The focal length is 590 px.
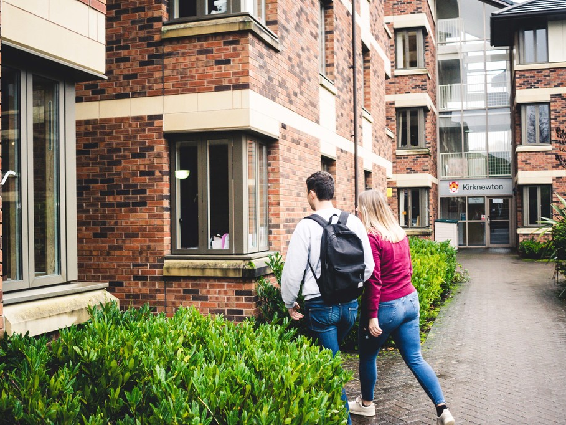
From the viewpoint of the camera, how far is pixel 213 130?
7.88 m

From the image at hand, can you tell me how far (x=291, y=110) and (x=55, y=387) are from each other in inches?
267

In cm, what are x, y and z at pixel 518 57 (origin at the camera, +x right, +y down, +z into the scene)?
(1001, -658, 2524)

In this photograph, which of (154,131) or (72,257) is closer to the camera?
(72,257)

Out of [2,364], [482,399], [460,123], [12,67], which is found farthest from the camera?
[460,123]

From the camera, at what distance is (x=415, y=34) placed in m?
25.6

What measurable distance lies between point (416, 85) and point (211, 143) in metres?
19.5

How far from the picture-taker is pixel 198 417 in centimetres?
289

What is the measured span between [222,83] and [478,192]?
27622 millimetres

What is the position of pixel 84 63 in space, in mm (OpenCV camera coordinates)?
(-1687, -1261, 4996)

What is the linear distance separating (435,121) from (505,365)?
2495 cm

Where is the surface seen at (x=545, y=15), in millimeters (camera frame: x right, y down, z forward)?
(10712, -8035, 24205)

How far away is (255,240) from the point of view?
8379 mm

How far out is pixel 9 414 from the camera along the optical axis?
315 centimetres

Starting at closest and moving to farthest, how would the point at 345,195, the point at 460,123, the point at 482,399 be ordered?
1. the point at 482,399
2. the point at 345,195
3. the point at 460,123

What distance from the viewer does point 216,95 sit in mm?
7842

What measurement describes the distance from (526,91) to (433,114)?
15.6 feet

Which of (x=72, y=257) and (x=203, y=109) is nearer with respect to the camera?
(x=72, y=257)

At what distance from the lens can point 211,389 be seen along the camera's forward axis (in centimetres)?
319

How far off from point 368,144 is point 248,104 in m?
7.93

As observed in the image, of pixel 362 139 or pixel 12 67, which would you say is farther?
pixel 362 139

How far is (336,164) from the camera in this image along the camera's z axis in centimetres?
1203

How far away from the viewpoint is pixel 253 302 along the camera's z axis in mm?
7687
